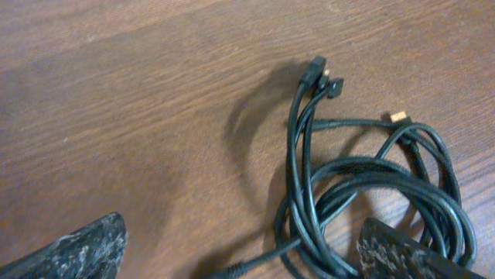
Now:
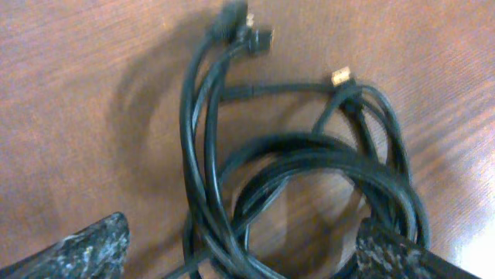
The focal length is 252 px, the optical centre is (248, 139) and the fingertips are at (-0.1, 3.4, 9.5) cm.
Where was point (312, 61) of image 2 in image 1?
[374, 101]
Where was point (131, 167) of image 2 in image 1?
[238, 174]
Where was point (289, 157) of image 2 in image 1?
[357, 176]
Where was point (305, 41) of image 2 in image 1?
[368, 85]
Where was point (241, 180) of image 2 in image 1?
[317, 192]
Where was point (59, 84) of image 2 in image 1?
[191, 112]
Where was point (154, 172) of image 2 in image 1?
[253, 179]
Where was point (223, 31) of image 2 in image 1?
[311, 80]
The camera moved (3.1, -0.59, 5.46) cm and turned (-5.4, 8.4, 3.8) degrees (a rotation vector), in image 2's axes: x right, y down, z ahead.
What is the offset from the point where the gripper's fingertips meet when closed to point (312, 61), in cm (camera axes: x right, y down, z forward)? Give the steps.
In image 1: (374, 101)
Lens distortion: small, but the shift is too small to rely on once the turn is undone
Estimated depth ≈ 18.4 cm
Right of the camera = (x - centre x) × depth / focal length = (312 - 248) × 18.4 / 252 = 4.7 cm
Down from the camera = (y - centre y) × depth / focal length = (61 - 139) × 18.4 / 252 = -5.7 cm
From the fingertips = (right, down, depth) - fingertips = (4.7, -5.7, 18.4) - (-0.1, 3.4, 9.5) = (4.8, -9.1, 8.9) cm
Would closing now pinch that exact spot? no
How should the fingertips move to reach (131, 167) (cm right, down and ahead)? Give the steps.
In image 1: (238, 174)
Lens distortion: small
Without the rotation = (238, 174) rotated by (5.4, -8.4, -3.8) degrees = (202, 152)
Shift in x = 202 - 131 = 71 px
Pixels from centre = 202 - 248 = -46 px
Depth = (focal length × move right - pixels from centre × move ahead) / shift = (252 × 3.1 - (-46) × 5.46) / 71 = (781.2 - (-251.16)) / 71 = 1032.36 / 71 = 14.5 cm
Right of the camera = (x - centre x) × depth / focal length = (131 - 248) × 14.5 / 252 = -6.7 cm
Down from the camera = (y - centre y) × depth / focal length = (167 - 139) × 14.5 / 252 = 1.6 cm
From the fingertips = (right, down, depth) - fingertips = (-6.7, 1.6, 14.5) - (-0.1, 3.4, 9.5) = (-6.6, -1.8, 5.0) cm
Would closing now pinch that exact spot? no
